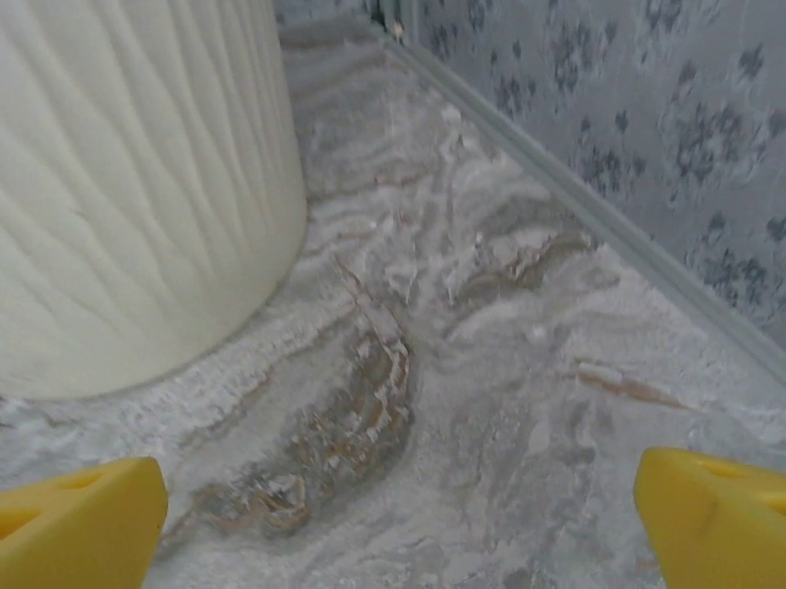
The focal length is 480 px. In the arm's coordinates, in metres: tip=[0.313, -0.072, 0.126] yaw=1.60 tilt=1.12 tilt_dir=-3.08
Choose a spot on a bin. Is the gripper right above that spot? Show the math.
Bin: at (135, 184)
Where the gripper would land: (420, 572)
Offset right in the image ≈ -0.088 m
Offset up in the image ≈ 0.102 m
Image right, in the arm's axes = (cos(yaw), sin(yaw)) = (cos(1.60), sin(1.60)) = (-0.029, 1.000)
Image up, in the arm's axes = (-sin(yaw), cos(yaw)) = (-1.000, -0.029)
Move = offset right × image right + offset up × image up = -0.088 × (-0.029, 1.000) + 0.102 × (-1.000, -0.029) = (-0.099, -0.091) m
Goal = tip + move = (0.313, -0.072) + (-0.099, -0.091) = (0.214, -0.163) m
Length of the move = √((-0.099)² + (-0.091)²) = 0.134 m
Lined up (within 0.02 m)? 0.134 ≥ 0.02, so no
